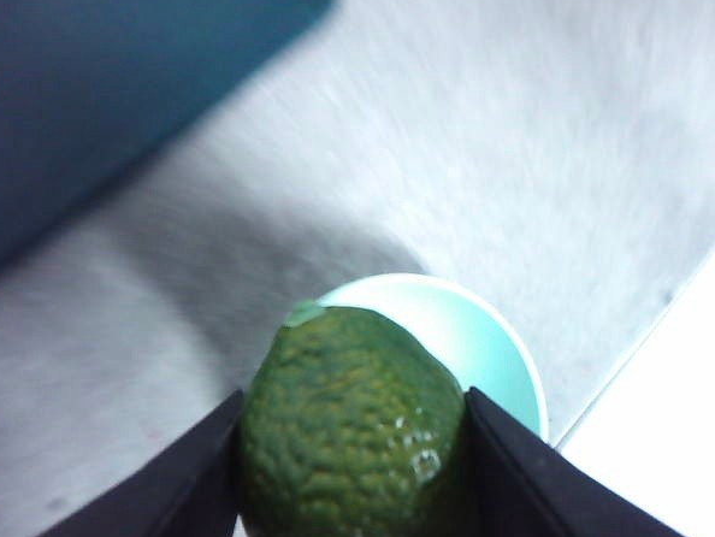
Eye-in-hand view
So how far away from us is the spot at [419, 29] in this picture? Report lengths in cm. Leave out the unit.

29.5

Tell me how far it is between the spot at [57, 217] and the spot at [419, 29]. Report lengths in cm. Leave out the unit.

20.2

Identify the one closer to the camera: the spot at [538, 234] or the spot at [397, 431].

spot at [397, 431]

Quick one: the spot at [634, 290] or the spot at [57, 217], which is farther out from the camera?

spot at [634, 290]

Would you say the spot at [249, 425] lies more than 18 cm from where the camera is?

no

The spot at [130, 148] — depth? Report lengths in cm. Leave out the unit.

24.6

